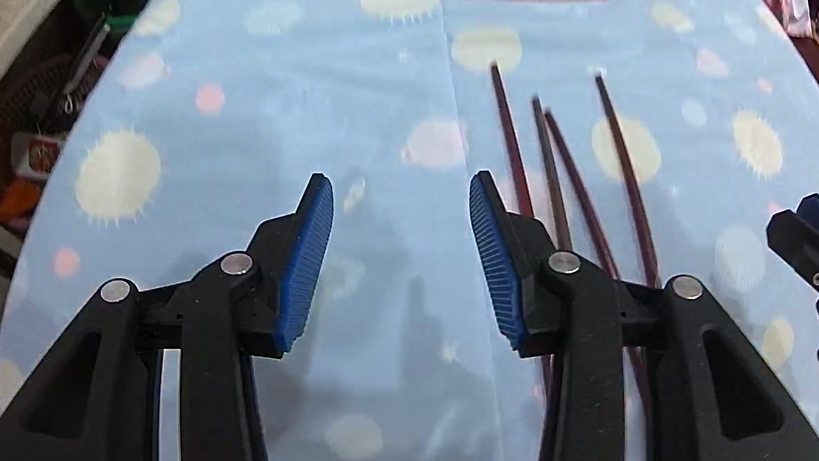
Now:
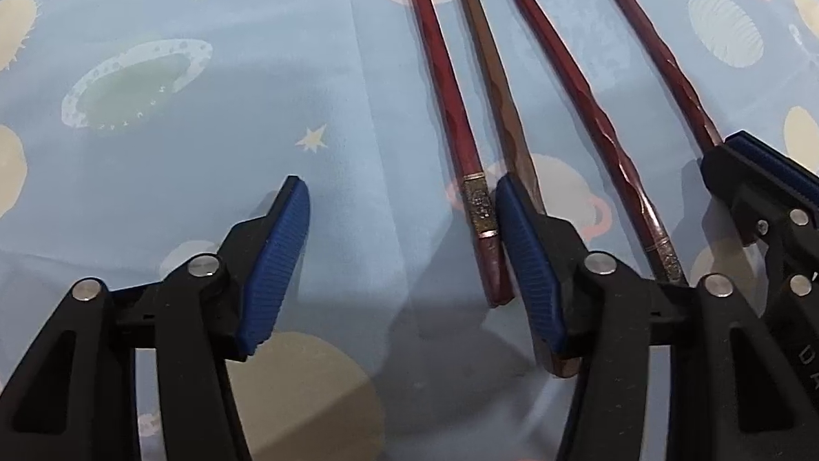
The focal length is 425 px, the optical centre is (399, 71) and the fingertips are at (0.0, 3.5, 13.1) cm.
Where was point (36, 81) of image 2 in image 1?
[169, 249]
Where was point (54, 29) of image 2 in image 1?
[188, 199]
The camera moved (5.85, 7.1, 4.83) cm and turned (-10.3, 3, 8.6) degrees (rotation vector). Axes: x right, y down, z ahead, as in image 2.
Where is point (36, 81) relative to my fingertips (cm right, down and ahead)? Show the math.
Same point in image 1: (169, 249)
Lens distortion: too large to triangulate
Depth by eye ≈ 14.6 cm
Right of the camera ≈ -17.2 cm
Down from the camera ≈ 0.5 cm
From the fingertips = (right, down, depth) - fingertips = (-17.2, 0.5, 14.6) - (0.0, 3.5, 13.1) = (-17.2, -3.0, 1.5) cm
Would closing now pinch that exact spot? no
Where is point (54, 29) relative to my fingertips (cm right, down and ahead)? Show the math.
Same point in image 1: (188, 199)
Lens distortion: too large to triangulate
Depth by eye ≈ 16.2 cm
Right of the camera ≈ -17.5 cm
Down from the camera ≈ -2.1 cm
From the fingertips = (right, down, depth) - fingertips = (-17.5, -2.1, 16.2) - (0.0, 3.5, 13.1) = (-17.5, -5.6, 3.1) cm
Would closing now pinch that exact spot? no
